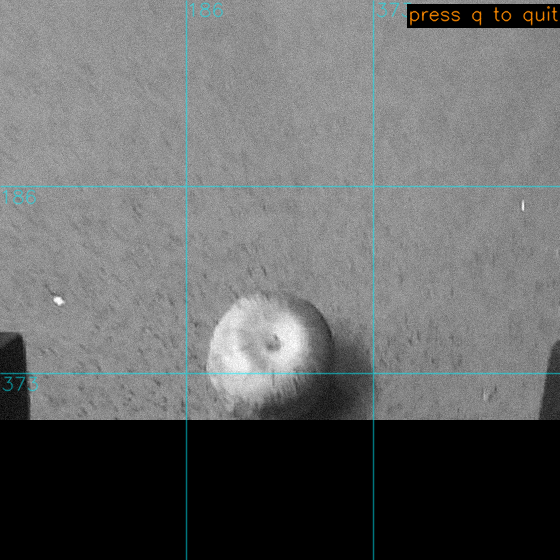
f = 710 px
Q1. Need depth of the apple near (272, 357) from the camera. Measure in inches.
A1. About 15.1 inches

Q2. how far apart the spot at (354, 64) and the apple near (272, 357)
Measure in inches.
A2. About 12.6 inches

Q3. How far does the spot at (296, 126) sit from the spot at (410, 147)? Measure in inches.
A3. About 3.6 inches

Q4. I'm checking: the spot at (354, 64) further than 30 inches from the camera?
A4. No

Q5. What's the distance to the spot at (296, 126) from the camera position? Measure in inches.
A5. About 22.5 inches

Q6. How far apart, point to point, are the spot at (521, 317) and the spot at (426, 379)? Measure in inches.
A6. About 3.3 inches

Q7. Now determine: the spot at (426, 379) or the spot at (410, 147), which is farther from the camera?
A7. The spot at (410, 147)

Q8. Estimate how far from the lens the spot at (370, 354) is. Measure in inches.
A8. About 17.9 inches

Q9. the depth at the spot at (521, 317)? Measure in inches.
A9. About 18.7 inches

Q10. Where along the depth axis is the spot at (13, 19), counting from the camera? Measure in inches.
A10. About 24.8 inches

